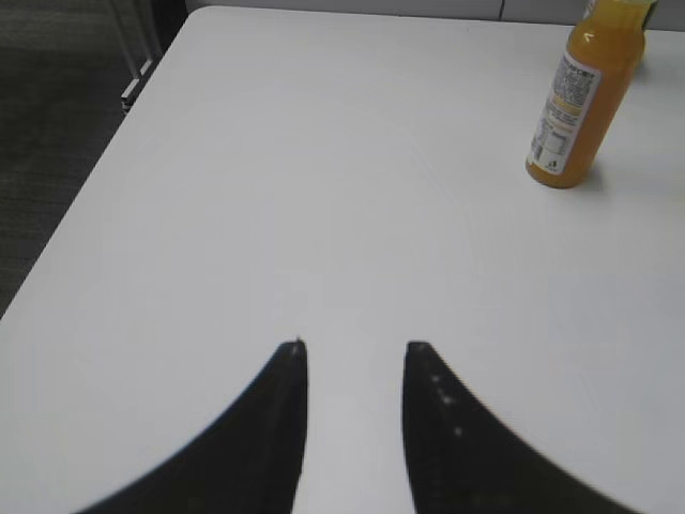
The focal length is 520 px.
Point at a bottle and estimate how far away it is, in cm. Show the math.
Pixel: (605, 47)
Edge pixels: (555, 76), (620, 100)
Size in pixels = sqrt((620 - 555)^2 + (100 - 76)^2) = 69 px
Physical size ≈ 5.1 cm
Distance from the camera = focal length * physical size / size in pixels = 520 * 5.1 / 69 = 38.4 cm
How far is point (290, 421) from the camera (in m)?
0.09
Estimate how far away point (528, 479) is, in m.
0.07
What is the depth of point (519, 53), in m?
0.61
